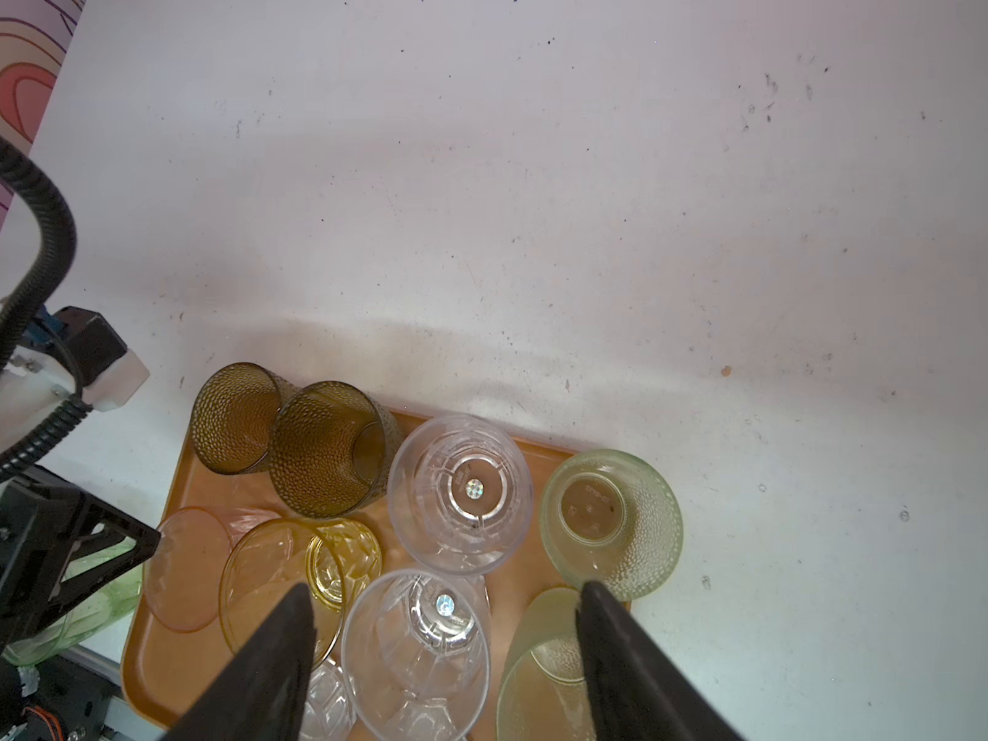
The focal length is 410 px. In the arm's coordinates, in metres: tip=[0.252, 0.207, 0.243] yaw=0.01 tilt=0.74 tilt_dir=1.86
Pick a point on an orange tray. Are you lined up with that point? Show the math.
Orange tray: pixel (172, 665)
Where the gripper would land, going straight down: (506, 518)
Offset right in the image ≈ -0.284 m
Offset up in the image ≈ -0.116 m
Image right, in the arm's axes = (cos(yaw), sin(yaw)) = (cos(0.01), sin(0.01)) = (1.000, 0.010)
Image up, in the arm's axes = (-sin(yaw), cos(yaw)) = (-0.010, 1.000)
Move = offset right · image right + offset up · image up = -0.284 · (1.000, 0.010) + (-0.116) · (-0.010, 1.000) = (-0.283, -0.119) m
Goal = tip + move = (0.252, 0.207) + (-0.283, -0.119) = (-0.031, 0.088) m
Distance to move = √((-0.283)² + (-0.119)²) = 0.307 m
Lined up (within 0.02 m)? 0.307 ≥ 0.02, so no
